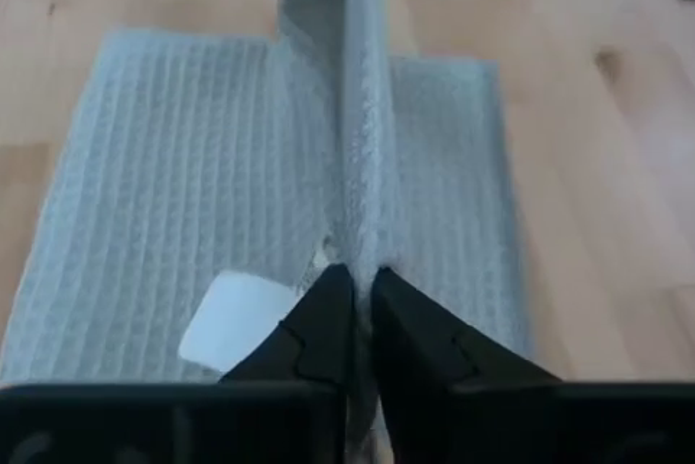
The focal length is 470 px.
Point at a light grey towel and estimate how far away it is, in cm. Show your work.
Position in the image: (256, 146)
Edges: (54, 178), (504, 143)
Apparent span = sqrt((504 - 54)^2 + (178 - 143)^2) = 451 px
Real span: about 20.6 cm
Depth = focal length * real span / apparent span = 470 * 20.6 / 451 = 21.5 cm
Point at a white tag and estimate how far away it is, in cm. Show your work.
Position in the image: (246, 304)
Edges: (213, 368), (262, 278)
Apparent span = sqrt((262 - 213)^2 + (368 - 278)^2) = 102 px
Real span: about 3.8 cm
Depth = focal length * real span / apparent span = 470 * 3.8 / 102 = 17.5 cm
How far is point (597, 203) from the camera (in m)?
0.207
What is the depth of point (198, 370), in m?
0.171
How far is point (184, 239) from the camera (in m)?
0.194
